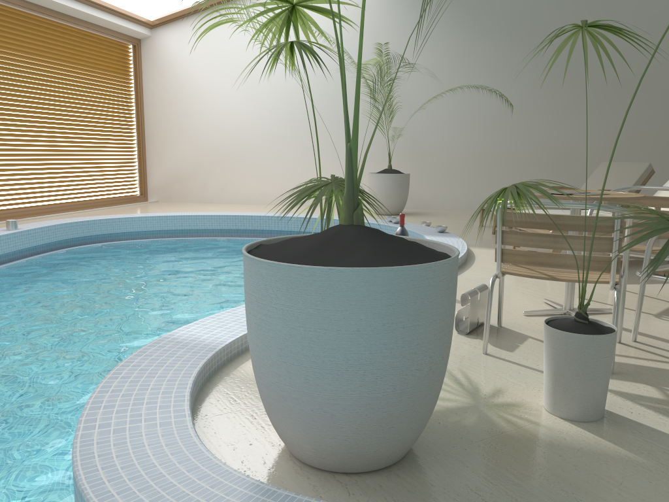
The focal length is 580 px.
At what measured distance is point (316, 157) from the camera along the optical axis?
33.7 ft

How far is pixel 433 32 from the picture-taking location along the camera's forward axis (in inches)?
373

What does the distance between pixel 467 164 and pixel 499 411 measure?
26.1 ft

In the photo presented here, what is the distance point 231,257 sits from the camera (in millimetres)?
6688

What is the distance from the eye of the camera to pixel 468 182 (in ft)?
31.8

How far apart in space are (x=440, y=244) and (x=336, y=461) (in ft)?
2.47

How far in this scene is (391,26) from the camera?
9620 mm

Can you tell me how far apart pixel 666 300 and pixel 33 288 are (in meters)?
5.01

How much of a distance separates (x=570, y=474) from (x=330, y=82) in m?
9.06

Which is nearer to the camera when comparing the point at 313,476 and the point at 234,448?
the point at 313,476

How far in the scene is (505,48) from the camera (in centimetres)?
923

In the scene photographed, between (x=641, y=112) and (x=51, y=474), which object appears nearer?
(x=51, y=474)

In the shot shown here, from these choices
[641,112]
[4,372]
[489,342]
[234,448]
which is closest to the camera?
[234,448]

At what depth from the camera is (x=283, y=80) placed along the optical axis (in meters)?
10.2

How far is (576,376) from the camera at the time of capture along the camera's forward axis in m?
2.02

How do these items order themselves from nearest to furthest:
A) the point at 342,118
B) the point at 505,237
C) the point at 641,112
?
the point at 505,237 < the point at 641,112 < the point at 342,118

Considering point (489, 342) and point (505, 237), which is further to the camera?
point (489, 342)

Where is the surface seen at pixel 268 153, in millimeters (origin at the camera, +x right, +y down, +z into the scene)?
(-1201, -1756, 10489)

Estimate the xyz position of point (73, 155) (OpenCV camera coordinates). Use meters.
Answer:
(-4.29, -1.57, 9.52)

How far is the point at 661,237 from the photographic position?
15.9 feet

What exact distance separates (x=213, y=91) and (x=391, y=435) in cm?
986

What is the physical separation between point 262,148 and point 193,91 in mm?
1687

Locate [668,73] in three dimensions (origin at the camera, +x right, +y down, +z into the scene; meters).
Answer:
(5.03, -2.67, 8.74)
